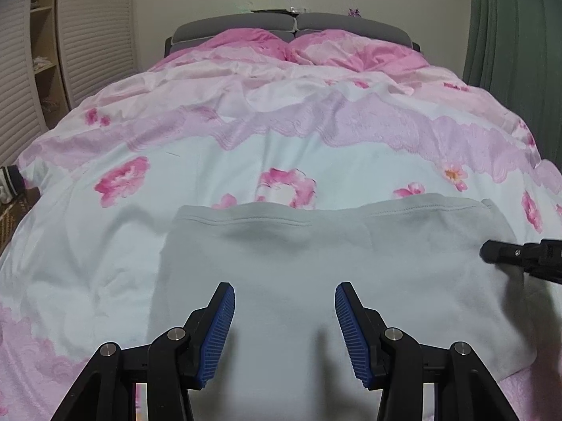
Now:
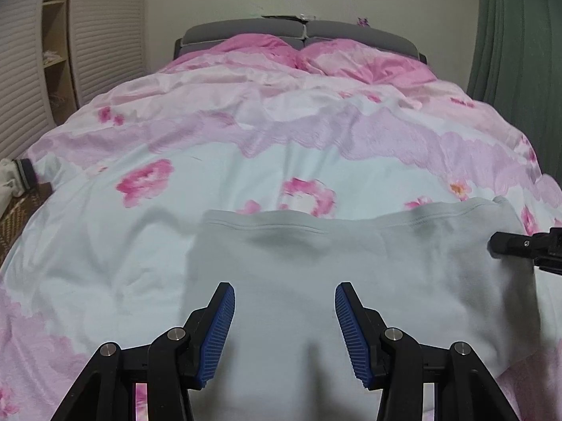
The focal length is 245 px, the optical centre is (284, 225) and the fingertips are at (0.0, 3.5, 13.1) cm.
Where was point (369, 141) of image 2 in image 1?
[354, 126]
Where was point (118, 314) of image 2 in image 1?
[95, 315]
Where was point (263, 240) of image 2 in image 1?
[238, 235]
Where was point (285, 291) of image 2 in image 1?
[260, 288]
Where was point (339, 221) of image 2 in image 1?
[320, 211]
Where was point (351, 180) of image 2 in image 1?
[334, 168]
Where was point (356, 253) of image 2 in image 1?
[339, 246]
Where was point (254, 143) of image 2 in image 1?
[233, 135]
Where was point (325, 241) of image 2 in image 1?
[305, 234]
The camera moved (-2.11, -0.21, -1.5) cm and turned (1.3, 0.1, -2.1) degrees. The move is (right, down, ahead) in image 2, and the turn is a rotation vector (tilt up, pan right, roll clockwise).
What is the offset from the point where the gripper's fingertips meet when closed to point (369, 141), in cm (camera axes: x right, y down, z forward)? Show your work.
Match in image 1: (354, 126)
Lens distortion: small
Without the rotation = (354, 126) rotated by (-1.3, -0.1, 2.1) degrees = (356, 135)
Shift in x = 356 - 369 = -13 px
Pixels from centre = 356 - 284 = 72 px
Depth = (focal length · move right - pixels from centre · move ahead) / shift = (245 · (-2.11) - 72 · (-1.5)) / (-13) = (-516.95 - (-108)) / (-13) = -408.95 / (-13) = 31.5 cm
Right of the camera ≈ 11.9 cm
Down from the camera ≈ -12.0 cm
From the fingertips = (right, down, depth) - fingertips = (11.9, -12.0, 31.5) - (0.0, 3.5, 13.1) = (11.9, -15.5, 18.4) cm
Between the fingers? no
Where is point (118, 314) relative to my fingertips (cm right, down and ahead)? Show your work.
Match in image 1: (95, 315)
Lens distortion: too large to triangulate
Depth by eye ≈ 16.6 cm
Right of the camera ≈ -14.4 cm
Down from the camera ≈ 7.6 cm
From the fingertips = (right, down, depth) - fingertips = (-14.4, 7.6, 16.6) - (0.0, 3.5, 13.1) = (-14.4, 4.1, 3.5) cm
Between the fingers? no
